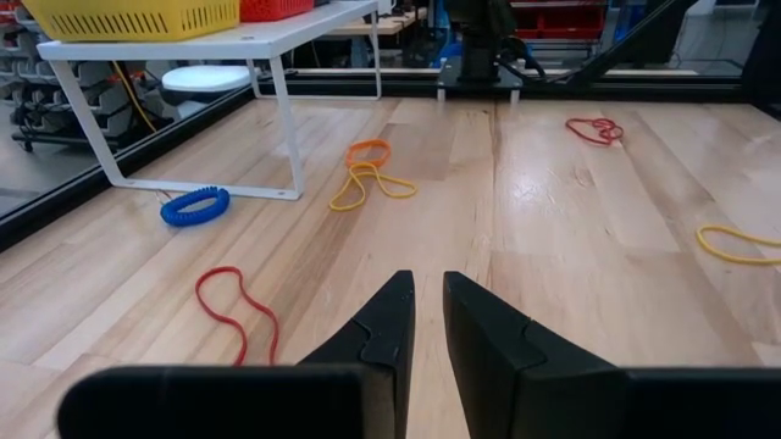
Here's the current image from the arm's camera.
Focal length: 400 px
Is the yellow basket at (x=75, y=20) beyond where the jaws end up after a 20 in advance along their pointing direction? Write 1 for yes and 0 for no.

0

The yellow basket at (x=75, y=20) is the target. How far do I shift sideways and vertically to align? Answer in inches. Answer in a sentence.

The sideways and vertical offset from the gripper's axis to the yellow basket at (x=75, y=20) is 10.2 in to the left and 3.9 in up.

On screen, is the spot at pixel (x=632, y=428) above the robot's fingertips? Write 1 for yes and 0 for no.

0.

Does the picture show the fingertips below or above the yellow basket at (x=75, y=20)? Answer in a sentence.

In the picture, the fingertips are below the yellow basket at (x=75, y=20).

